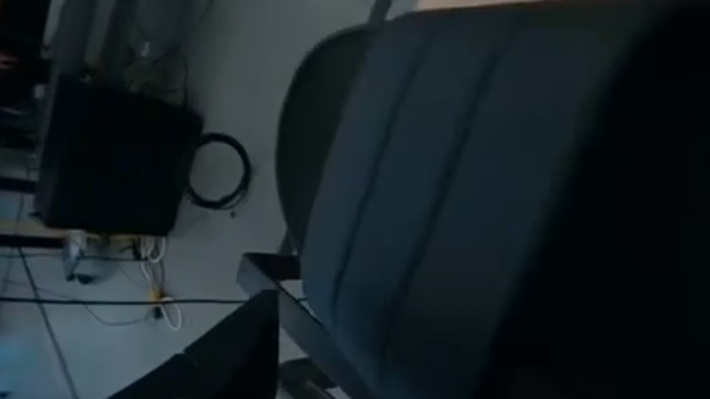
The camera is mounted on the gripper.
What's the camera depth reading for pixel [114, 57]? 8.5 ft.
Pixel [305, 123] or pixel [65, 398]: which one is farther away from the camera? Pixel [65, 398].
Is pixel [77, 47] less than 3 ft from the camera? No.
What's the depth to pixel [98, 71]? 8.4 ft.
